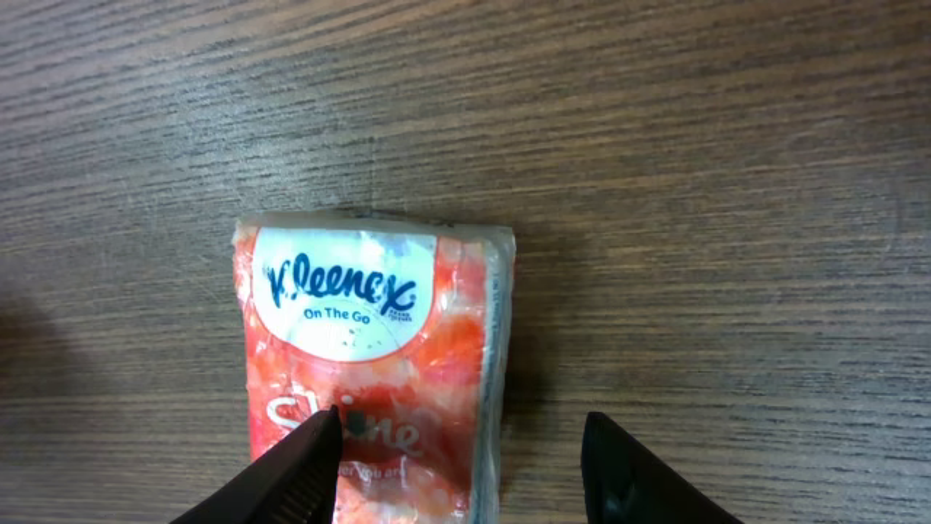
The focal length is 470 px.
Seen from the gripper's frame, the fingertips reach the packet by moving 0.02 meters to the left, 0.03 meters up and 0.00 meters forward.
